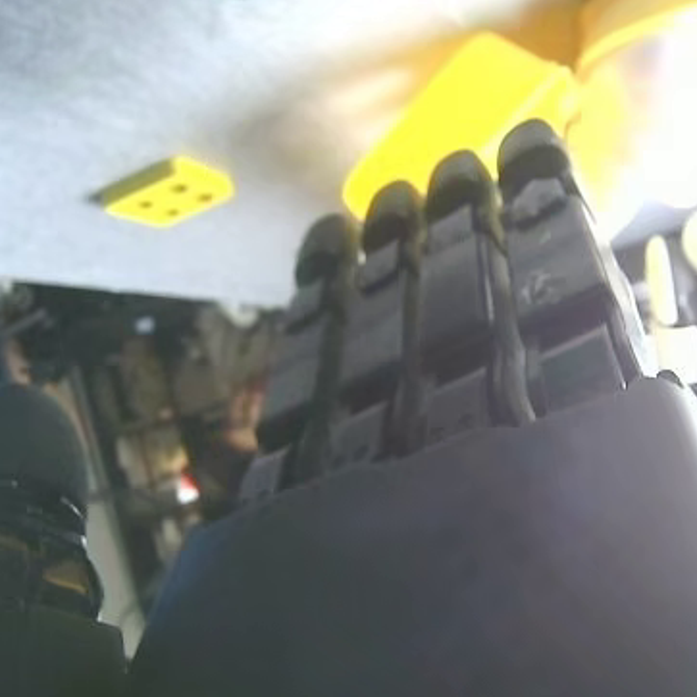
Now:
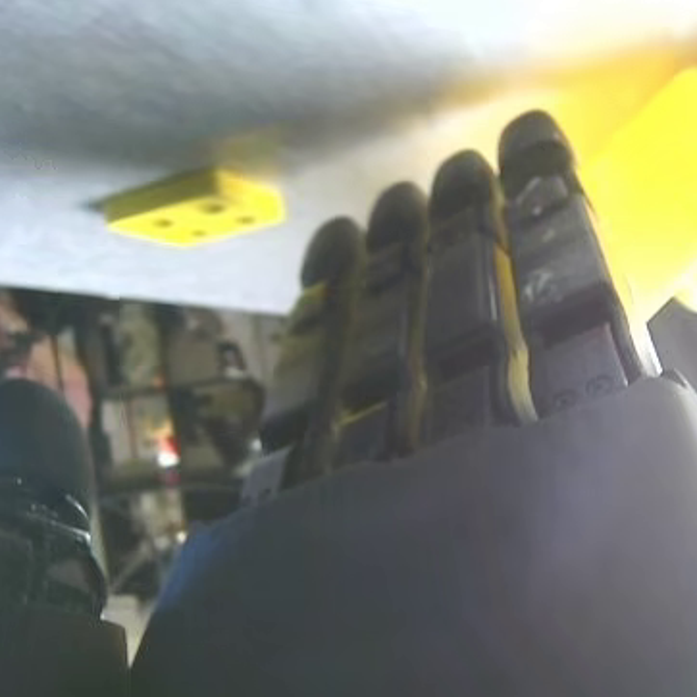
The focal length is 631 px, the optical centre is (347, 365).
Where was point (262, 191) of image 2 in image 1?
[213, 170]
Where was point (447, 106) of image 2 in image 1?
[325, 92]
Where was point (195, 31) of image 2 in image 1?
[145, 59]
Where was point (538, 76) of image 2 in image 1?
[380, 62]
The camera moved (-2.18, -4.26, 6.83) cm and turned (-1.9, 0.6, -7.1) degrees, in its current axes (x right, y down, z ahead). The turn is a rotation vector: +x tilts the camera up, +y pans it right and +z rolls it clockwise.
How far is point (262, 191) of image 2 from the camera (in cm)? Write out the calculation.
Match in image 1: (213, 170)
Lens distortion: small
Corrected for the turn = (213, 170) rotated by (1.9, -0.6, 7.1) degrees = (231, 131)
Shift in y = 131 - 191 = -60 px
Pixels from centre = 131 - 365 = -234 px
Depth = (focal length × move down - pixels from centre × move ahead) / shift = (631 × (-4.26) - (-234) × 6.83) / (-60) = (-2688.06 - (-1598.22)) / (-60) = -1089.84 / (-60) = 18.2 cm
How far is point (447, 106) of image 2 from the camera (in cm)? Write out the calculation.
Match in image 1: (325, 92)
Lens distortion: small
Corrected for the turn = (325, 92) rotated by (1.9, -0.6, 7.1) degrees = (354, 66)
Shift in x = 354 - 447 = -93 px
Pixels from centre = 354 - 347 = 7 px
Depth = (focal length × move right - pixels from centre × move ahead) / shift = (631 × (-2.18) - 7 × 6.83) / (-93) = (-1375.58 - 47.81) / (-93) = -1423.39 / (-93) = 15.3 cm
